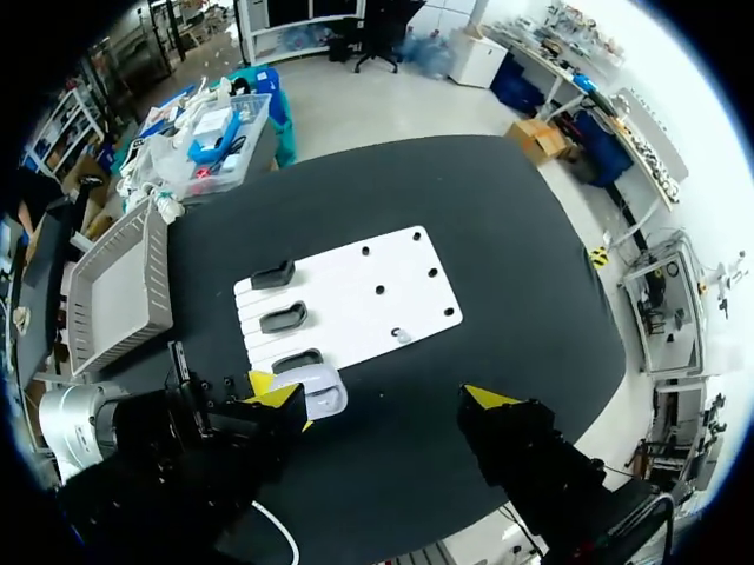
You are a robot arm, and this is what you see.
I'm curious how wide the board is. Answer in metres.
Answer:
0.159 metres
Which is nearer to the camera, would you say: the case or the board?
Answer:
The case
